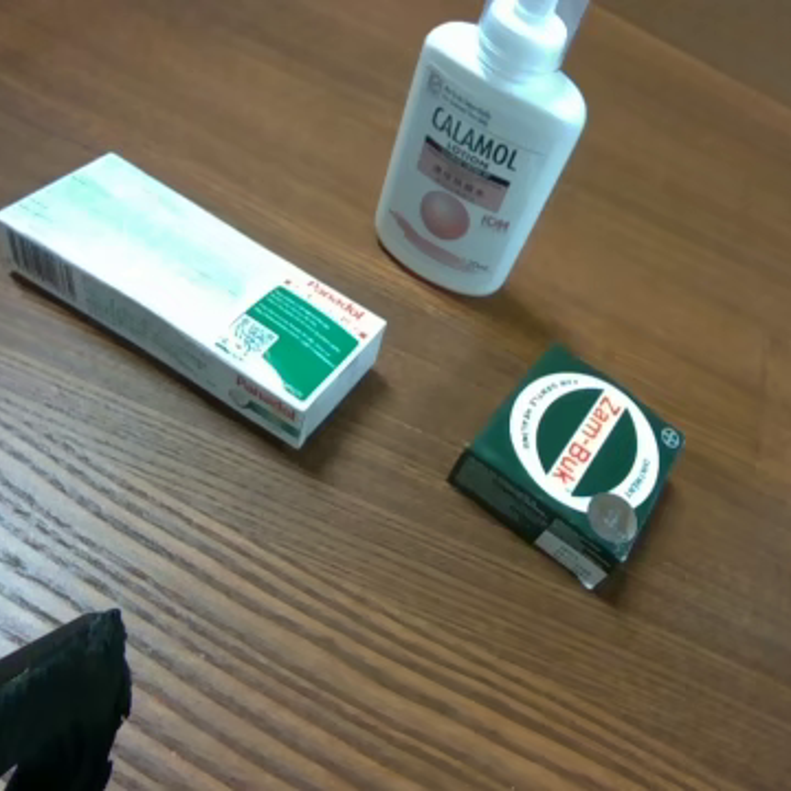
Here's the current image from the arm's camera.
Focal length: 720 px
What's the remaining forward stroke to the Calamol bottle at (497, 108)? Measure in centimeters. 18.7 centimeters
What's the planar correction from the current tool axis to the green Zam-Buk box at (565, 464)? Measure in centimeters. 3.0 centimeters right, 5.4 centimeters down
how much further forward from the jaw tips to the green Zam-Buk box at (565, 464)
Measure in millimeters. 135 millimeters
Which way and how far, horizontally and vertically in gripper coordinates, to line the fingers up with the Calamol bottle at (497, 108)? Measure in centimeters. 0.7 centimeters right, 5.4 centimeters up
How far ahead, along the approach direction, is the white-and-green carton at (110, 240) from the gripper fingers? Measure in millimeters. 160 millimeters
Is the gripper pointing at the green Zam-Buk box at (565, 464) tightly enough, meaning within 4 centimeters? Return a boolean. False
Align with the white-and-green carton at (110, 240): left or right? Left
